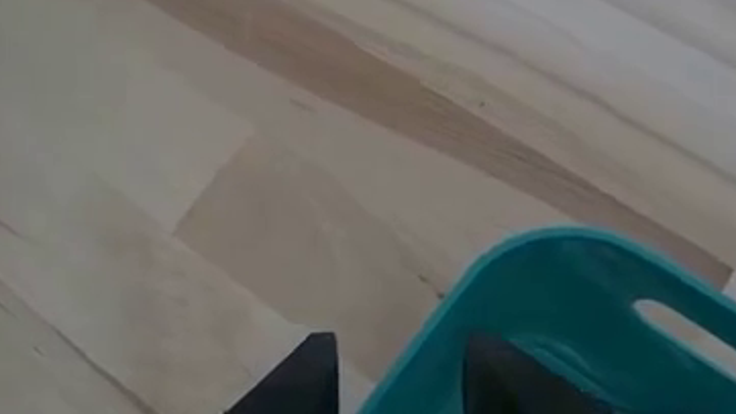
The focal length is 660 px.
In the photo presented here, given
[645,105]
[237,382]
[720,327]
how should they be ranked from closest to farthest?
1. [720,327]
2. [237,382]
3. [645,105]

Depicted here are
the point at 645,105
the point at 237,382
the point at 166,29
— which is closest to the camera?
the point at 237,382

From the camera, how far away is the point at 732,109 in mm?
224

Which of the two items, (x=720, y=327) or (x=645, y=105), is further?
(x=645, y=105)

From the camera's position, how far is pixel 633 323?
0.17 meters

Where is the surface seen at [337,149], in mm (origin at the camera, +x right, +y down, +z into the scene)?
(-11, -19, 225)

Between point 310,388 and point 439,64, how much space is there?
0.17 m

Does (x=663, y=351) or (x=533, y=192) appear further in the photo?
(x=533, y=192)

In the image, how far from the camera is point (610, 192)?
0.21 m

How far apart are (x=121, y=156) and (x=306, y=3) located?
0.09m

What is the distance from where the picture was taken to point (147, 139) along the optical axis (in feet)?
0.75

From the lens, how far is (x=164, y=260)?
21.3 cm

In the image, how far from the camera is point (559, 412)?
2.87 inches

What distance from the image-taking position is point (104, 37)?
0.25m

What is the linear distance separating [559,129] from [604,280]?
0.255ft

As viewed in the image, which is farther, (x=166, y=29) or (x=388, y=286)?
(x=166, y=29)

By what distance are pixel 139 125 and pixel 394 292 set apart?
10.8 cm

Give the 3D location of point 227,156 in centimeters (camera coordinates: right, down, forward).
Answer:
(-4.8, -1.7, 22.6)

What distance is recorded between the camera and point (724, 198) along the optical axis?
0.21 metres

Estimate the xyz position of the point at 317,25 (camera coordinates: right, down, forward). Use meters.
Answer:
(-0.019, -0.066, 0.244)

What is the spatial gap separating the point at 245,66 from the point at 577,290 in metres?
0.14

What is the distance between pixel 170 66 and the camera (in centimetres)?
24.0

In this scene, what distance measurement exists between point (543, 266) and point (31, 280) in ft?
0.53
